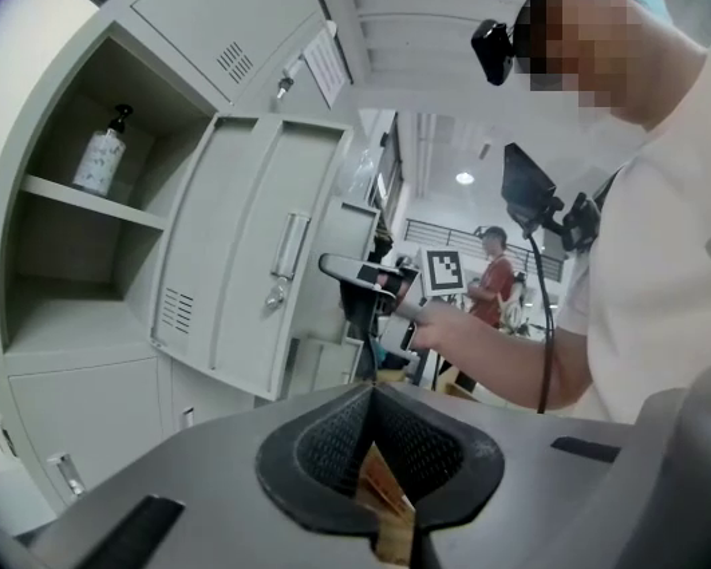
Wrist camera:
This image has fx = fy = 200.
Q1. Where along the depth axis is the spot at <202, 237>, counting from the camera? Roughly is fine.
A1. 0.28 m.

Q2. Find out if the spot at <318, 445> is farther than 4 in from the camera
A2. No.

